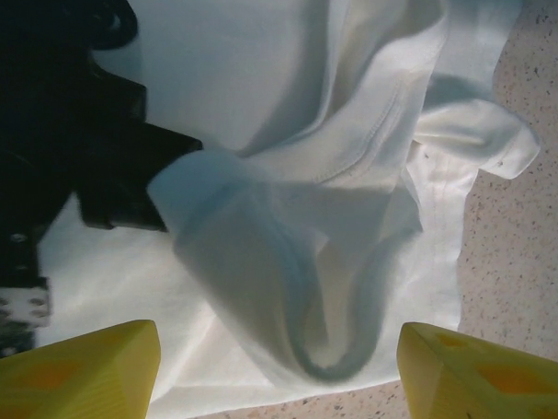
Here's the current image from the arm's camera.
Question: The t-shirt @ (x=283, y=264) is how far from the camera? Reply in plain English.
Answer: The estimated depth of the t-shirt @ (x=283, y=264) from the camera is 11.2 centimetres.

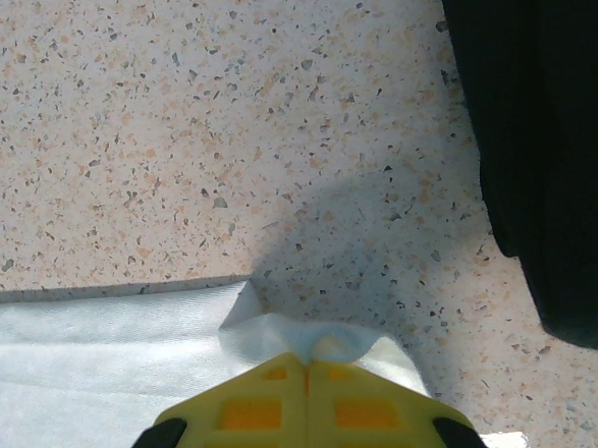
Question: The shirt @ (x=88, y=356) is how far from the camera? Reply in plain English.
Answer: The estimated depth of the shirt @ (x=88, y=356) from the camera is 16.0 centimetres.

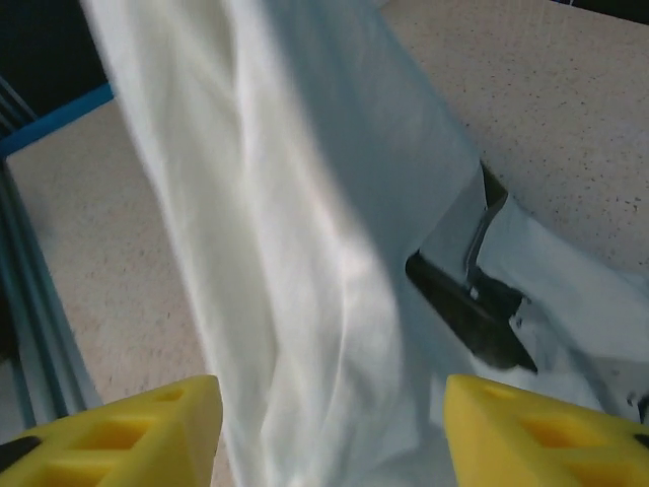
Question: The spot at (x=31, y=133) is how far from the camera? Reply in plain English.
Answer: The estimated depth of the spot at (x=31, y=133) from the camera is 59.5 centimetres.

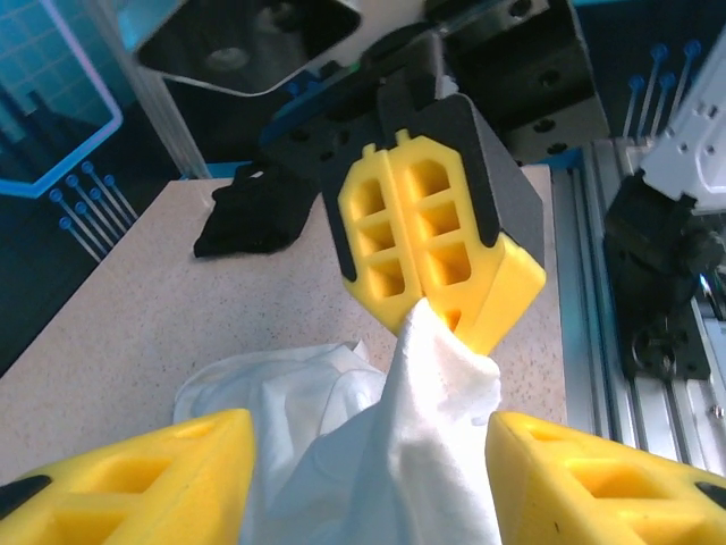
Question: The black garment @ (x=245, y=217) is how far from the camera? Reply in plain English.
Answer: The estimated depth of the black garment @ (x=245, y=217) from the camera is 64.1 centimetres.

